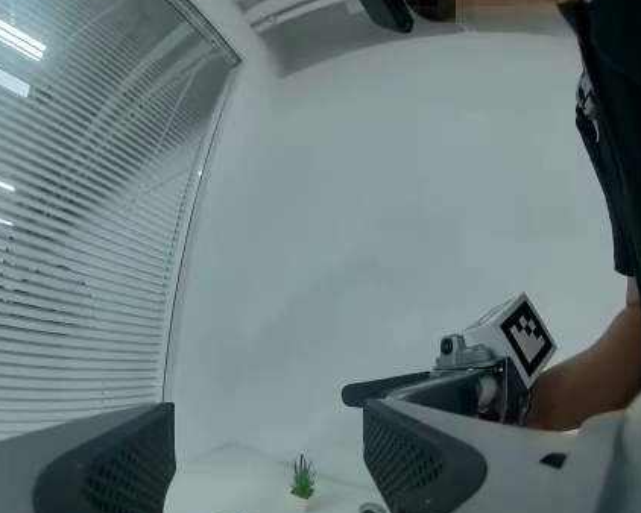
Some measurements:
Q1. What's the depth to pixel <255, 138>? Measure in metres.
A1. about 1.058 m

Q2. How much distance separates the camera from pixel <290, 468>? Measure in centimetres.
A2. about 54.1 cm

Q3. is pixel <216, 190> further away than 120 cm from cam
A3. no

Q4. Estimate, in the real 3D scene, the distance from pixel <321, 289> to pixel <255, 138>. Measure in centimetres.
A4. about 82.7 cm

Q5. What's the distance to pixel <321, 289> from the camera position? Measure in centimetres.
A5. about 72.0 cm

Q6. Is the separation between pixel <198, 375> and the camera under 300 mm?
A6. no

